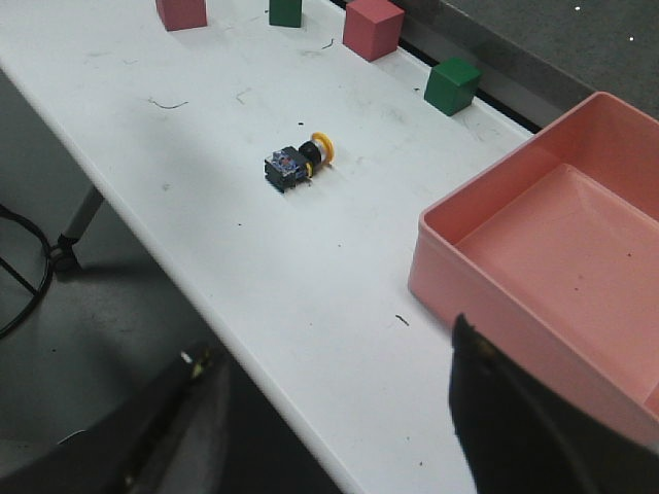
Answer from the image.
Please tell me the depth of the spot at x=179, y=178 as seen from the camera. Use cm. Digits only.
56.4
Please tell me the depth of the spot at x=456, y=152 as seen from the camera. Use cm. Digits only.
63.5
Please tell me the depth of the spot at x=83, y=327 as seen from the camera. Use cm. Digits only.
122.5
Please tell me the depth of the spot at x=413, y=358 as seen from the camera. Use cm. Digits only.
45.9
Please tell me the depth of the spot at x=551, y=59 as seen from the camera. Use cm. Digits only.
61.2
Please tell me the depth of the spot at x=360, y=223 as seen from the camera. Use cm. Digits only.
55.3
